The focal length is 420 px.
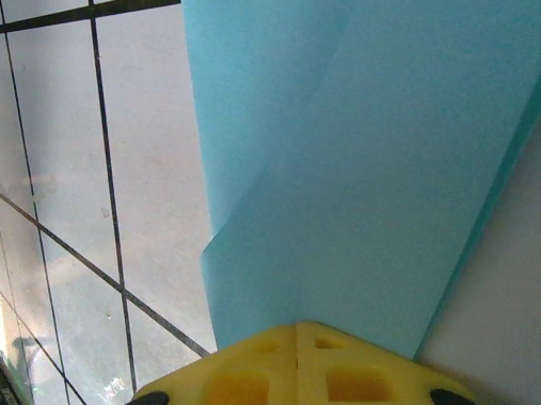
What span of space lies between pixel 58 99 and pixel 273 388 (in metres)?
0.15

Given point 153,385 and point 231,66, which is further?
point 231,66

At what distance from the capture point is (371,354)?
7.4cm

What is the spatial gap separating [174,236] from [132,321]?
5.7 centimetres

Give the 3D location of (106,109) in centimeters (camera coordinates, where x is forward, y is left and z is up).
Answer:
(14.2, 5.5, 3.1)

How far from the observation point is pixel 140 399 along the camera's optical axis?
65 millimetres

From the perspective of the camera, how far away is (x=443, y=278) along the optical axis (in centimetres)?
6.7

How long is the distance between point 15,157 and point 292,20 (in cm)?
21.7

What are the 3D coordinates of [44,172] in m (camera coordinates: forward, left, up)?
(0.205, 0.109, 0.015)

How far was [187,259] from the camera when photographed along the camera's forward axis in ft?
0.41

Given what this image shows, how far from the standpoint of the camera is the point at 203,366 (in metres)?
0.07

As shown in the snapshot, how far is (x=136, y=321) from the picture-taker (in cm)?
16.2

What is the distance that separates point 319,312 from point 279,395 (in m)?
0.03

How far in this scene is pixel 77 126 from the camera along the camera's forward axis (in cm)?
16.3

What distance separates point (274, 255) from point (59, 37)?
125 mm

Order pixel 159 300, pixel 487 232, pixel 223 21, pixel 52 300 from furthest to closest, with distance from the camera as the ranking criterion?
pixel 52 300
pixel 159 300
pixel 223 21
pixel 487 232

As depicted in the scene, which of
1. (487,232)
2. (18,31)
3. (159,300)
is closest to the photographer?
(487,232)

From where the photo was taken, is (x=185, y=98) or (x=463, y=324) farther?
(x=185, y=98)

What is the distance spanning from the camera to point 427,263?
6.8cm

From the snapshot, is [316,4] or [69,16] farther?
[69,16]

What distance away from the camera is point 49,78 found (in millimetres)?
174

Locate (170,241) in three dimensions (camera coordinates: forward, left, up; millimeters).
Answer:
(129, 30, -12)
